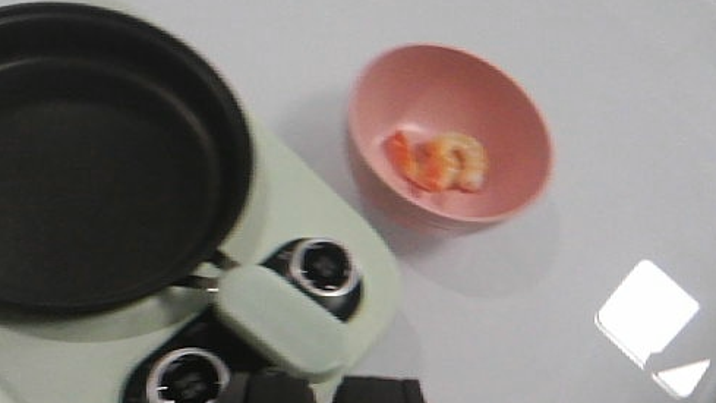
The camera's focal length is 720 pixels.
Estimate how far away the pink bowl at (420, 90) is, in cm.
44.7
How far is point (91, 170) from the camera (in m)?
0.358
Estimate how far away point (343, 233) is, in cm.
37.8
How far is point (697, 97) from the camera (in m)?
0.621
